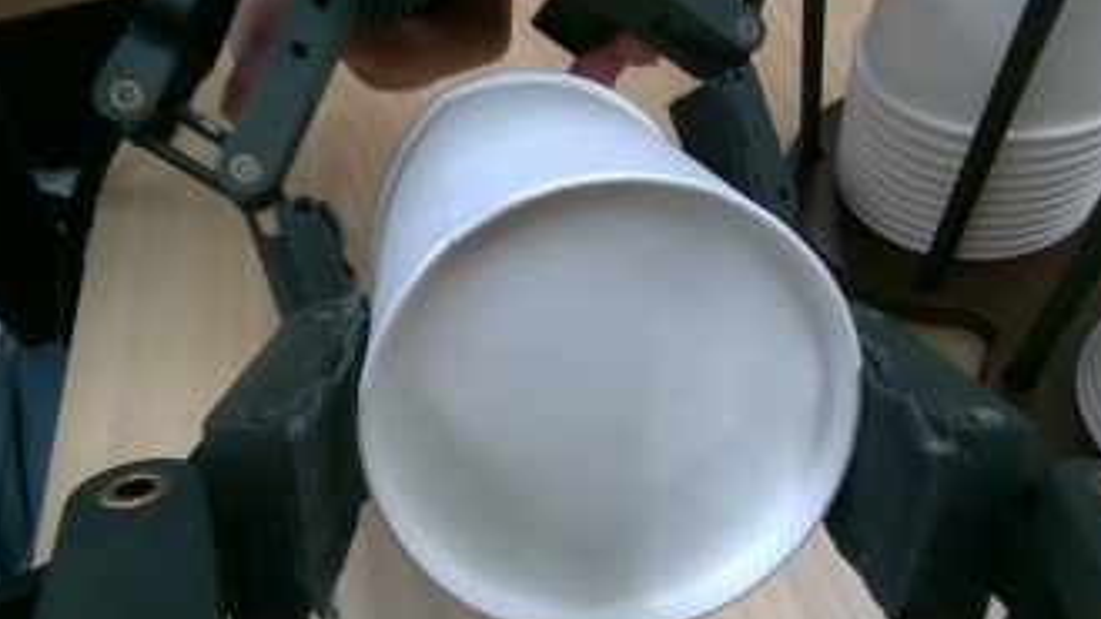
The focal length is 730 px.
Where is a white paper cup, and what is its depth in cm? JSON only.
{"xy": [614, 393], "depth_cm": 7.8}
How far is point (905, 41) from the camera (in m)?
0.19
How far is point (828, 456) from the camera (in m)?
0.08
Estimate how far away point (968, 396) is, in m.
0.07
